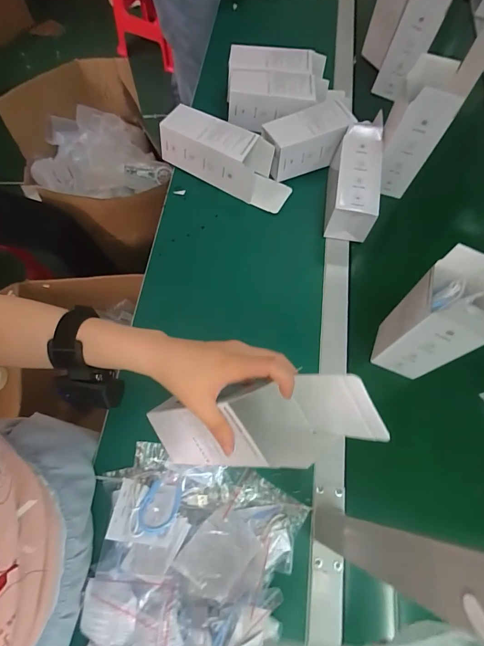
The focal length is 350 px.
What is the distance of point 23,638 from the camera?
25.4cm

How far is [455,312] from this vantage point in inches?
15.46

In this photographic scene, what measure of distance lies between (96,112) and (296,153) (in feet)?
2.844

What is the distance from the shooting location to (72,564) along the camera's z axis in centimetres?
35.1

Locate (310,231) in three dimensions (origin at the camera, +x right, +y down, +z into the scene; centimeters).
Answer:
(12.0, -15.8, 62.8)

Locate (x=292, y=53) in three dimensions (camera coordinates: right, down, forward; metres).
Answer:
(0.103, -0.544, 0.754)

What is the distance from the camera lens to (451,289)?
43.6 cm

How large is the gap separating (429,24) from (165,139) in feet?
1.780

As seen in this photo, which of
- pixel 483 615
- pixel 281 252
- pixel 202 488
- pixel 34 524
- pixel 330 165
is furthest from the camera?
pixel 330 165

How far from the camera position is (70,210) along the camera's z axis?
98.3 centimetres

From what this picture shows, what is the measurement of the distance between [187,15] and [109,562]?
3.892ft

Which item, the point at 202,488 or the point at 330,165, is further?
the point at 330,165

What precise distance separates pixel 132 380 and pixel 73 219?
0.725 metres

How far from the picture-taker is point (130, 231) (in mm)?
1045

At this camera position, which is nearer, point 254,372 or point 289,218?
point 254,372

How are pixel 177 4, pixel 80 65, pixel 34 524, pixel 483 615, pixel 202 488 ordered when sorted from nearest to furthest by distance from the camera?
pixel 483 615, pixel 34 524, pixel 202 488, pixel 177 4, pixel 80 65

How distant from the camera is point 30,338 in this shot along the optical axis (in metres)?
0.345

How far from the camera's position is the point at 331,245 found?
0.659 metres

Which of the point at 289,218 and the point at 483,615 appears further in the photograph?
the point at 289,218

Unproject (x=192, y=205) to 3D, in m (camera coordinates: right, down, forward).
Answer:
(-0.092, -0.214, 0.663)

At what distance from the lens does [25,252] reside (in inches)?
40.73

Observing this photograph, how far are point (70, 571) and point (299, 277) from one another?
50.8 centimetres

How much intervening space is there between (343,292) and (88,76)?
1.152 metres
